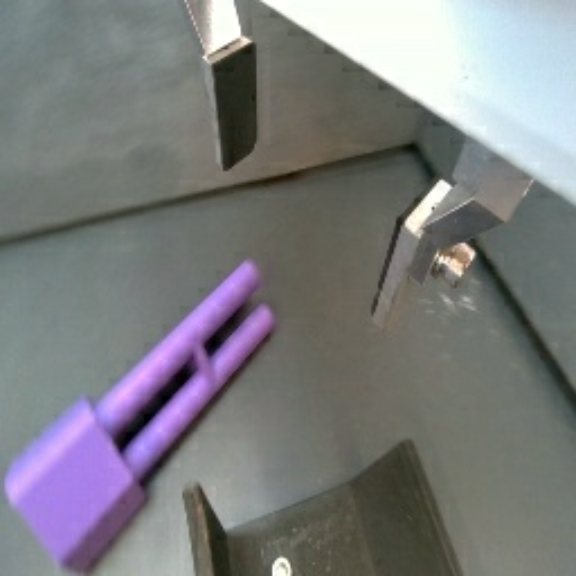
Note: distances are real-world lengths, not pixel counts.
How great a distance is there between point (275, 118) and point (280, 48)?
0.044m

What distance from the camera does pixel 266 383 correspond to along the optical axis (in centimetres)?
23.2

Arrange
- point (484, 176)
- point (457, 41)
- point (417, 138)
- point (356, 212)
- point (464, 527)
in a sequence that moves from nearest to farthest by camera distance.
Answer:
point (457, 41)
point (484, 176)
point (464, 527)
point (356, 212)
point (417, 138)

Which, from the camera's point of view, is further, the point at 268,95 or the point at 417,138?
the point at 417,138

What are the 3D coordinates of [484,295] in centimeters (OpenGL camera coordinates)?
(15.2, -0.3, -26.2)

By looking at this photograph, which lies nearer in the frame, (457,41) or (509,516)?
(457,41)

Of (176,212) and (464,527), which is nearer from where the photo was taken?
(464,527)

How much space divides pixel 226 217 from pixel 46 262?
0.489ft

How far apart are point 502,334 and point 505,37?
8.94 inches

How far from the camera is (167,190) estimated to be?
306 millimetres

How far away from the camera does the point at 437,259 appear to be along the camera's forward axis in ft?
0.347

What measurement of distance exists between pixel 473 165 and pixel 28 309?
11.77 inches

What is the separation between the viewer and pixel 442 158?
31.5cm

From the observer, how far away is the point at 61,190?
29.2 centimetres

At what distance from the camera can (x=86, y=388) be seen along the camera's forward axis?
0.233 meters

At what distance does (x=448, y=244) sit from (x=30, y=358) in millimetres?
270

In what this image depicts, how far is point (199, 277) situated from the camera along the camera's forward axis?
274 millimetres

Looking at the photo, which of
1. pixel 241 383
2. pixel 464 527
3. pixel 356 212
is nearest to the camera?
pixel 464 527

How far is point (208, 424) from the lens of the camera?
0.220 m

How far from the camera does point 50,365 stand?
24.1cm

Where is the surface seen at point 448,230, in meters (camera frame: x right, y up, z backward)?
(0.047, 0.013, -0.099)

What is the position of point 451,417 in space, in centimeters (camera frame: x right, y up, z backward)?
(10.6, -5.9, -21.9)

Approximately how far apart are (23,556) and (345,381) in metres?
0.195
